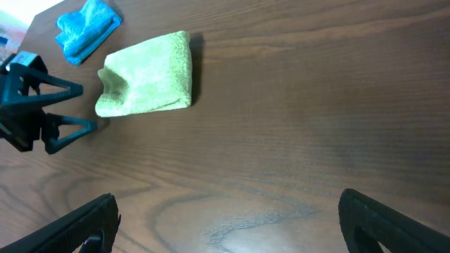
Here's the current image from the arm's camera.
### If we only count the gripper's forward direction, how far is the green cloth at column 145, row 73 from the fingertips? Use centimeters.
25.2 cm from the fingertips.

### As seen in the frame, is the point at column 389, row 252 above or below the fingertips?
The point at column 389, row 252 appears below the fingertips in the frame.

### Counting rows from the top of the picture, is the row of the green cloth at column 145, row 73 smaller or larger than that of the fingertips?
The row number is smaller for the green cloth at column 145, row 73.

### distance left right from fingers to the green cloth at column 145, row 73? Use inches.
My estimate is 4.4 in to the left.

